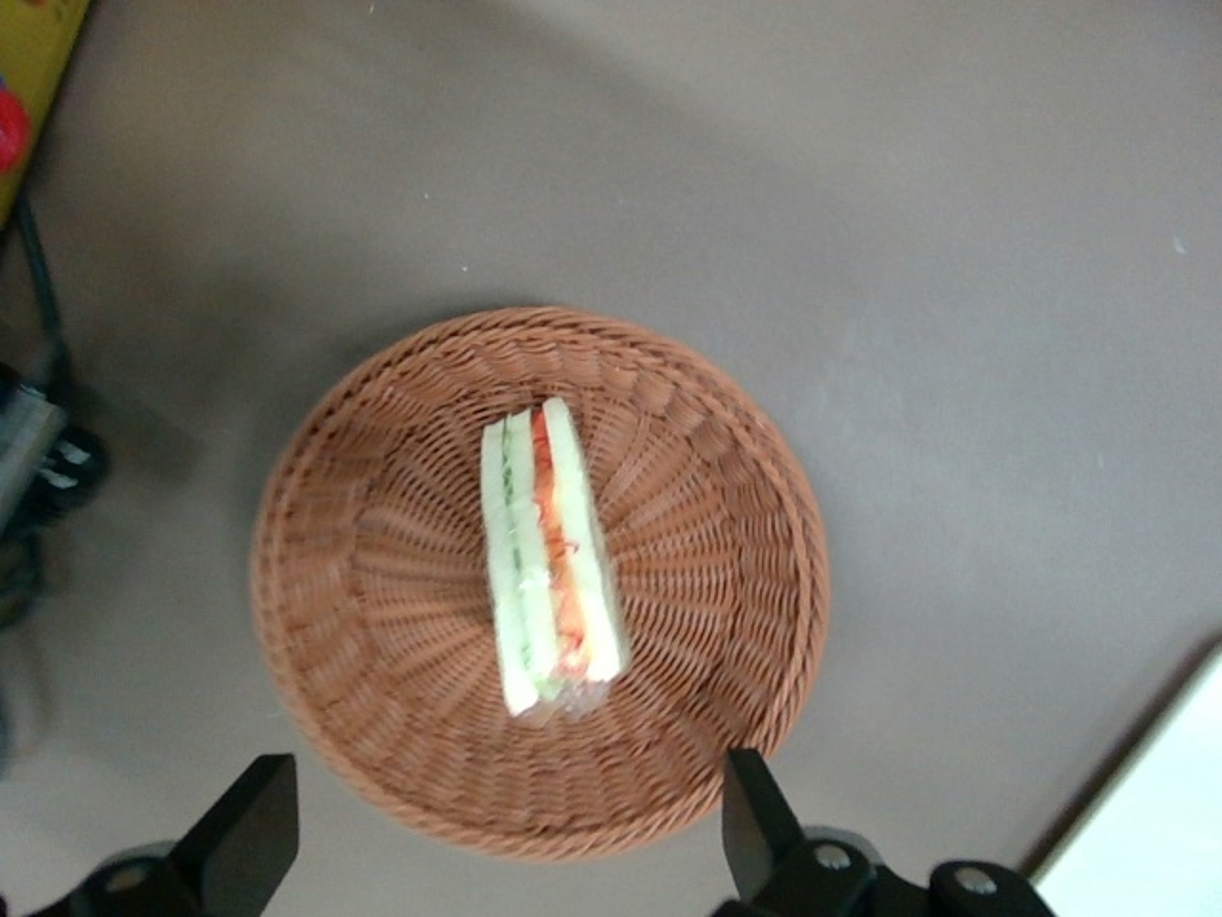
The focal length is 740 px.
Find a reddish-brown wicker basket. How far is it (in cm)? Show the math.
Pixel: (367, 564)
Edge pixels: (339, 771), (741, 392)
Span in the image = √((741 - 339)² + (771 - 392)²) = 552 px
True span ≈ 28.7 cm
Depth = focal length · true span / span in the image = 740 · 28.7 / 552 = 38.5 cm
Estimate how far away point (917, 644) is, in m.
0.435
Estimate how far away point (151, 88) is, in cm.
38.3
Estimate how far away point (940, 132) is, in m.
0.385
